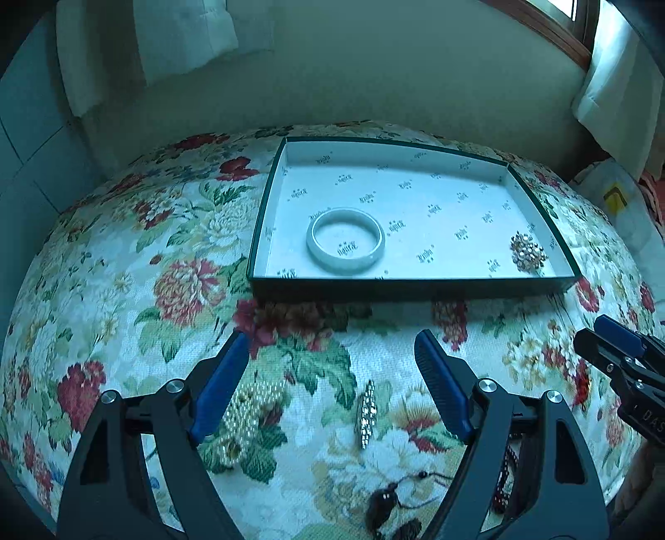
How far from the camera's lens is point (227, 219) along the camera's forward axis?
246 mm

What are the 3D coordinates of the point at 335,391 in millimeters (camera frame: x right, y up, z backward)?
(2, -81, -155)

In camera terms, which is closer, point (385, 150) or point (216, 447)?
point (216, 447)

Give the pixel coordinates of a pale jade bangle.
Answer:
(346, 241)

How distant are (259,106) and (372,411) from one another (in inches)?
20.42

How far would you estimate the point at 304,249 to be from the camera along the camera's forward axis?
222 mm

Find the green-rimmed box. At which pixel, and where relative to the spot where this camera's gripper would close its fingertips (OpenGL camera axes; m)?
[415, 286], offset (0.059, 0.022, -0.043)

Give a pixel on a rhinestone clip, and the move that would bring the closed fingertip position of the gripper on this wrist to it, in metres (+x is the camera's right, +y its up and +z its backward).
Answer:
(367, 413), offset (0.022, -0.057, -0.012)

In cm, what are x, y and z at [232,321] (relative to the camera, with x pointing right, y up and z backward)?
(-7.6, -4.0, -18.1)

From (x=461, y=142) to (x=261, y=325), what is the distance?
51.4cm

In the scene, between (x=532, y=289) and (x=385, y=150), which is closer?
(x=532, y=289)

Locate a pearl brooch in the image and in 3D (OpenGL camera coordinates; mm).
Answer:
(528, 252), at (213, 17, -218)

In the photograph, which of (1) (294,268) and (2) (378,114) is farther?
(2) (378,114)

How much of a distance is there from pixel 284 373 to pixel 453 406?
0.120m

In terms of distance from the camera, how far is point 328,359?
16.8cm

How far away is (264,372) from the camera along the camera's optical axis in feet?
0.525

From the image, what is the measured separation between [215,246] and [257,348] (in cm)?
10.9

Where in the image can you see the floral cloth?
(124, 266)

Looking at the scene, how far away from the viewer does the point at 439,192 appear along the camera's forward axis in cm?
28.6

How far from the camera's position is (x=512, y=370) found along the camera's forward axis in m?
0.161

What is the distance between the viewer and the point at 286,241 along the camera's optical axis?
8.93 inches

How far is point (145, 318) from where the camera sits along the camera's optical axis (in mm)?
175
